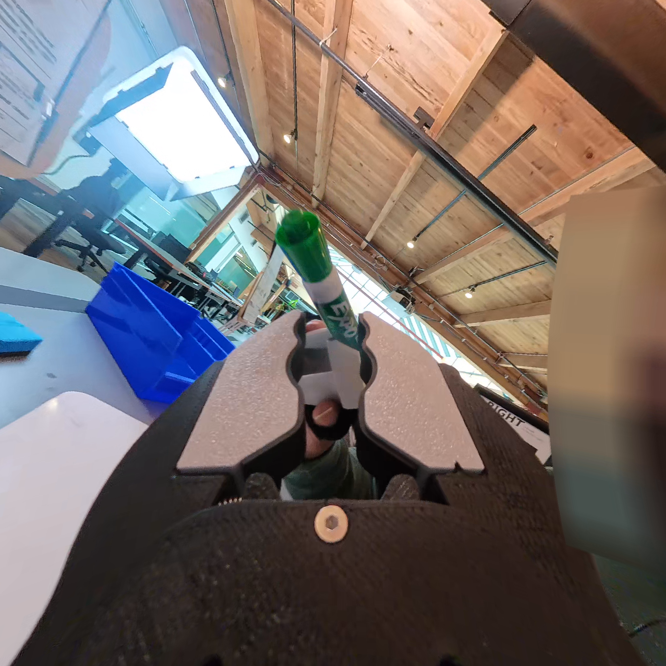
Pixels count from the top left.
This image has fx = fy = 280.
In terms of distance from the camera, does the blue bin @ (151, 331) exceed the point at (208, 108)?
no
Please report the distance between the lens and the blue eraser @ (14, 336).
0.29 meters
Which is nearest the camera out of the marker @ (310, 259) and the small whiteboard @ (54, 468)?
the marker
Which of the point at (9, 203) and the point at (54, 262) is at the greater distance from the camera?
the point at (54, 262)
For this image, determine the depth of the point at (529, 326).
4.30 meters
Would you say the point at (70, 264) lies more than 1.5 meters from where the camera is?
yes
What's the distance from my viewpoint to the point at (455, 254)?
4.02 meters
